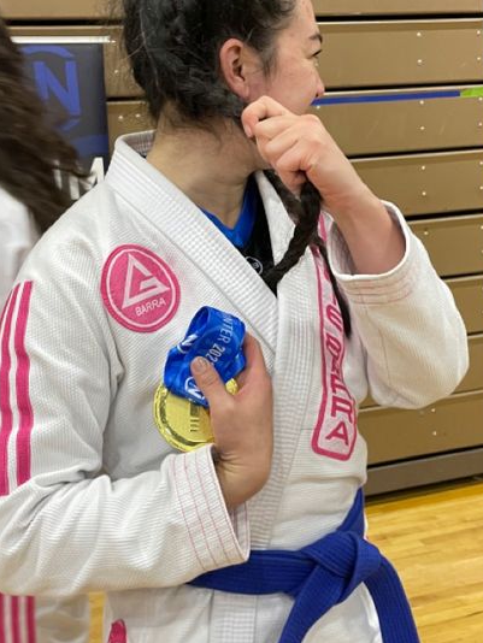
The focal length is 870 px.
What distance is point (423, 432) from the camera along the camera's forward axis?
138 inches

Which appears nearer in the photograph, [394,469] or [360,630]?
[360,630]

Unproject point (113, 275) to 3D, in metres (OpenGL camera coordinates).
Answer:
(-0.13, 0.05, -0.89)

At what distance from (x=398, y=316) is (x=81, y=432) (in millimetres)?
345

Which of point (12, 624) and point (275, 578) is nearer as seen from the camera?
point (275, 578)

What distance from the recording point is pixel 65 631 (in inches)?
54.8

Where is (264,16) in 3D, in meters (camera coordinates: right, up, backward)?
(0.02, 0.31, -0.90)

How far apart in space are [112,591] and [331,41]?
2.71 metres

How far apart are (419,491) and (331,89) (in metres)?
1.64

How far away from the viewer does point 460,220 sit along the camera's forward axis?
348cm

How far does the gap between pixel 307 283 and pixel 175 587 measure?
36 cm

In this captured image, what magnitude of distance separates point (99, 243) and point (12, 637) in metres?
0.72

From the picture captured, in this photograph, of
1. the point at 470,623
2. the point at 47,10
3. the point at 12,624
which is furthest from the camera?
the point at 47,10

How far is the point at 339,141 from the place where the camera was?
129 inches

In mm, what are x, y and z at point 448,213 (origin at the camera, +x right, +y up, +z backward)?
(840, 437, -3495)

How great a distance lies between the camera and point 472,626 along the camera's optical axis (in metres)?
2.48

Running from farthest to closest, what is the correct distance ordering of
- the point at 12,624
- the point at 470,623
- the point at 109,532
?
the point at 470,623 → the point at 12,624 → the point at 109,532

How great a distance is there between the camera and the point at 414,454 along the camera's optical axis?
3.52m

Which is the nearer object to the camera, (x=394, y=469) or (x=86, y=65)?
(x=86, y=65)

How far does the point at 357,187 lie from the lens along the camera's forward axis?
85 cm

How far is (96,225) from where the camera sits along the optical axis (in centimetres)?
92

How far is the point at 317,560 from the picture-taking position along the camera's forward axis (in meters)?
0.93

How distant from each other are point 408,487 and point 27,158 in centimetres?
255
